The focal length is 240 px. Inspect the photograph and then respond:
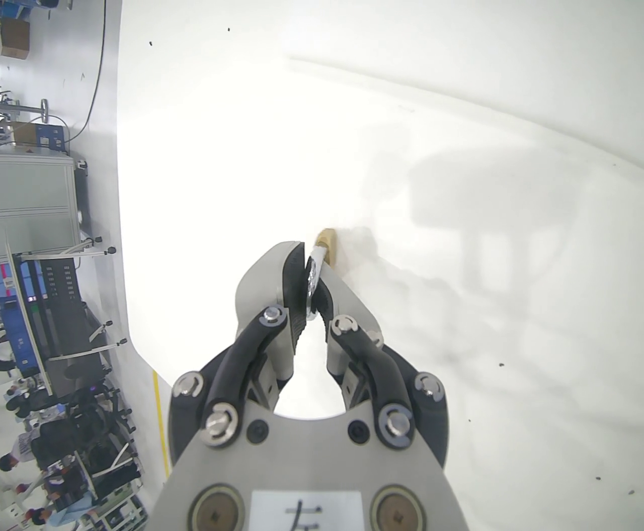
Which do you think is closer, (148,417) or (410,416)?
(410,416)

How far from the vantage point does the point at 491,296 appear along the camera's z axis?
125 millimetres

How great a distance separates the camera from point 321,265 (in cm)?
11.7

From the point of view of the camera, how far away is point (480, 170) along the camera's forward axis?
114 millimetres

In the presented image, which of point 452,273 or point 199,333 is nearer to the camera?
point 452,273

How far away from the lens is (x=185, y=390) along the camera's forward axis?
0.070 m

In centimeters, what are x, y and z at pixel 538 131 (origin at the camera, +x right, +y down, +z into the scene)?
(10.1, -6.0, 9.9)

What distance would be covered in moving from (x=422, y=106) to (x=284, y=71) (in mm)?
94

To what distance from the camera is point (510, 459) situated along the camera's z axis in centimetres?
13.8

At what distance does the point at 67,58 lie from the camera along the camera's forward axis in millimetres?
2088

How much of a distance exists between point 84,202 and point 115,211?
2.545 feet

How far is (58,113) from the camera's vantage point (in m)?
2.405

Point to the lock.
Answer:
(327, 242)

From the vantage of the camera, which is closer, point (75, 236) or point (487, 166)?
point (487, 166)

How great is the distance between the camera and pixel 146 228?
28.5 centimetres

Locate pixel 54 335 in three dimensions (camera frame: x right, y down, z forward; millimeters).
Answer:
(-2381, 649, 2046)

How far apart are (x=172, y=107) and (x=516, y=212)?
0.281m

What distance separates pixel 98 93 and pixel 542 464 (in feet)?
9.748
